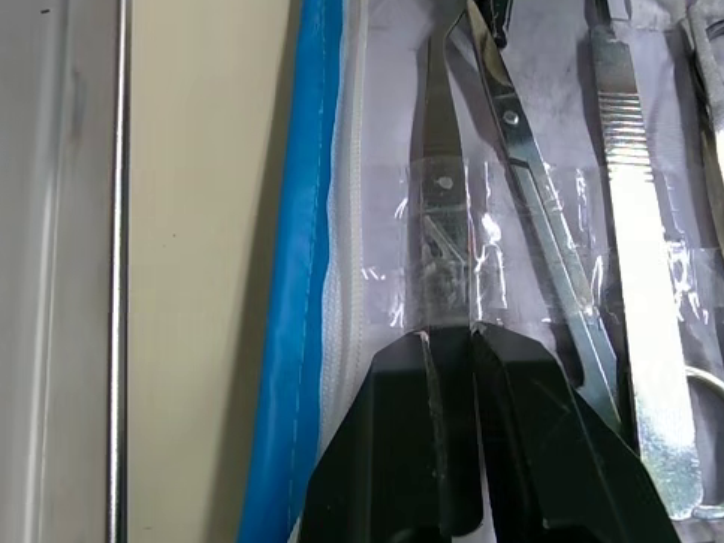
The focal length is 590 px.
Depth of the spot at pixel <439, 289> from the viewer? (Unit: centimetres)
Approximately 10.2 cm
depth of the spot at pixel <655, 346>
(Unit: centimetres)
Approximately 9.8 cm
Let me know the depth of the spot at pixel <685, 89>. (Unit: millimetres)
Approximately 123 mm
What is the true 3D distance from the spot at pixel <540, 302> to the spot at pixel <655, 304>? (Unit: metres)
Approximately 0.021 m
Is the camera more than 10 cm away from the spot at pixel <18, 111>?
Yep
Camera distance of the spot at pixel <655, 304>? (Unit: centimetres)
Approximately 10.1 cm
